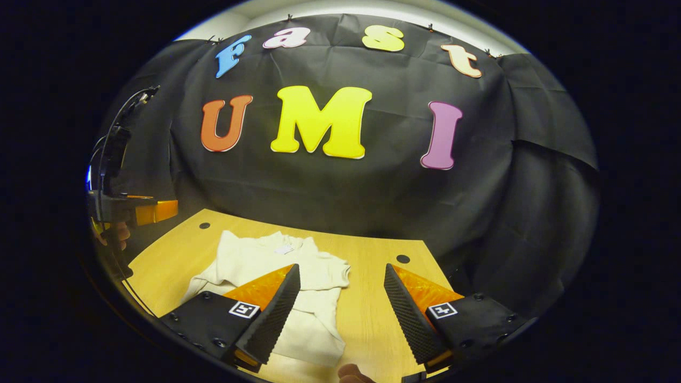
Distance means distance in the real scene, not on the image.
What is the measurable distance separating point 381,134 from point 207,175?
0.858 meters

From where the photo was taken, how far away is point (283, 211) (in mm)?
731

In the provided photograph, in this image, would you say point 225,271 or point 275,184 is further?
point 275,184

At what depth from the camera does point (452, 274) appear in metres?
0.790

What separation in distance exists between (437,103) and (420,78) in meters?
0.157

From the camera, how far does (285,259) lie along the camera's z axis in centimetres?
51.3

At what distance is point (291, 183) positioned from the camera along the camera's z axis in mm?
689

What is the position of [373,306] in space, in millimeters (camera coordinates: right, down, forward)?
(89, 359, 371)

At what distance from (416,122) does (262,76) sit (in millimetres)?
717

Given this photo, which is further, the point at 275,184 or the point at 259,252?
the point at 275,184

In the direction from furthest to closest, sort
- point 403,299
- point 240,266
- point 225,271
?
point 240,266
point 225,271
point 403,299

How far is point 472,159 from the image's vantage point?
0.612m

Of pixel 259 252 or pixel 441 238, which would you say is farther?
pixel 441 238

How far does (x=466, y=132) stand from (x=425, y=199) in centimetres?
40.7

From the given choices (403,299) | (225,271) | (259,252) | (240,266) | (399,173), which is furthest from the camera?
(399,173)

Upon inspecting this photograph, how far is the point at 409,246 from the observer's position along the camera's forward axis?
0.699m

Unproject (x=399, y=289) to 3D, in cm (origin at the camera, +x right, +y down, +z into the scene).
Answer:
(4.1, 7.7, 9.7)

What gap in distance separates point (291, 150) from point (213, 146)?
427 mm

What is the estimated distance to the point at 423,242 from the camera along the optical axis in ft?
2.427

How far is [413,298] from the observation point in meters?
0.081

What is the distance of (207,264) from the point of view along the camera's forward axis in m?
0.398

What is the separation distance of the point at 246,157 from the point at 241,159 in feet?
0.093

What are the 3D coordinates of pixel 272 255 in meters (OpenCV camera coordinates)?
(-0.235, 0.248, 0.520)
